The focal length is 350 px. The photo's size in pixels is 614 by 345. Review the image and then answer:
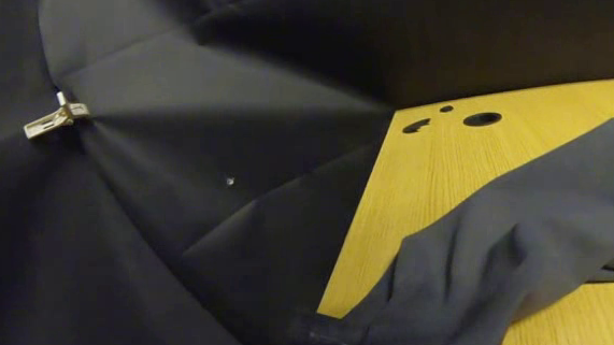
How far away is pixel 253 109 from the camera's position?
1.816ft

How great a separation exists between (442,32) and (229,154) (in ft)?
1.32

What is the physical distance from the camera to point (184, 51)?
1.704 ft

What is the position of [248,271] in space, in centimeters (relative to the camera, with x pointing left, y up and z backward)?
(11.0, -19.8, -59.2)

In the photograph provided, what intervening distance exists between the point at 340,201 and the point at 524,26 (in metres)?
0.46

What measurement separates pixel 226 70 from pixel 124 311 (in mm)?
440

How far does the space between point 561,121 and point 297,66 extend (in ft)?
1.32

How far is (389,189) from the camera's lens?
1.075ft

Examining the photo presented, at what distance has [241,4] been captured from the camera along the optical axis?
0.48m

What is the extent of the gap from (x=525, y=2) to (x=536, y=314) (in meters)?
0.49

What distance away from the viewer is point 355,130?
58.8 cm

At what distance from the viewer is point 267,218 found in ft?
1.96

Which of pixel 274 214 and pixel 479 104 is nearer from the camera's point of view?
pixel 479 104

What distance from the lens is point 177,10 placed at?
49.5 centimetres

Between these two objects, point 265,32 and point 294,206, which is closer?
point 265,32

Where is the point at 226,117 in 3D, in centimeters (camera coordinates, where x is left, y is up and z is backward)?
(13.4, 10.3, -55.1)

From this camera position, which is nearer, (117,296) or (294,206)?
(117,296)

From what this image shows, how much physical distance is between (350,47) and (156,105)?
327 mm

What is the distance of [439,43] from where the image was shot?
472 mm

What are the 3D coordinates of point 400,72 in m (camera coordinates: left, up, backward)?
(-0.145, 0.188, -0.526)

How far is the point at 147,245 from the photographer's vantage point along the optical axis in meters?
0.52
